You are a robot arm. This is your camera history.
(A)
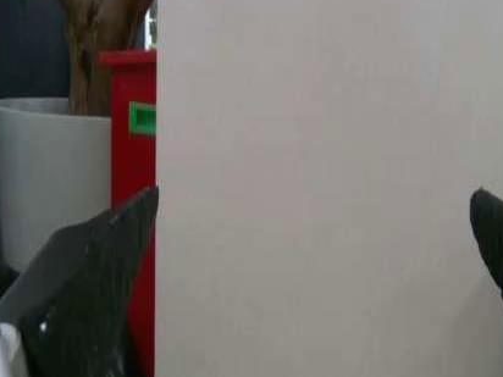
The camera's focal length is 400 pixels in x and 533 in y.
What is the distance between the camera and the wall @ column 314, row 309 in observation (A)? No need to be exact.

48 cm

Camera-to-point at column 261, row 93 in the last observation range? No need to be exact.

47 cm

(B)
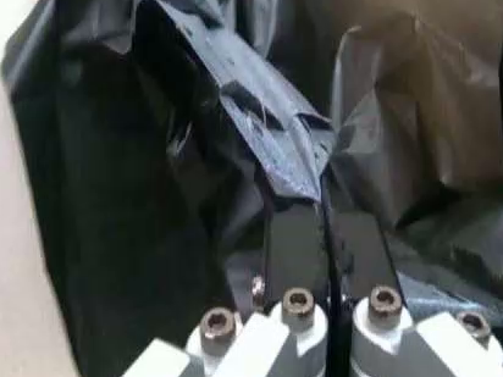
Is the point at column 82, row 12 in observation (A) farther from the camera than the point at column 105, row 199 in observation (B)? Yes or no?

Yes

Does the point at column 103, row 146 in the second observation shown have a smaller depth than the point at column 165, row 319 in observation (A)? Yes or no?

Yes

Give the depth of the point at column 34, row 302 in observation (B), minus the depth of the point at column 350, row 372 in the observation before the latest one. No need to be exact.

-6 cm

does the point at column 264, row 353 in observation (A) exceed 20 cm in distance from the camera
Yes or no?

Yes

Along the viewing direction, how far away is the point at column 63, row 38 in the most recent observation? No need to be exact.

33 cm

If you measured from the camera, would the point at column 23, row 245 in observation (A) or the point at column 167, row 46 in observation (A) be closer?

The point at column 167, row 46 in observation (A)

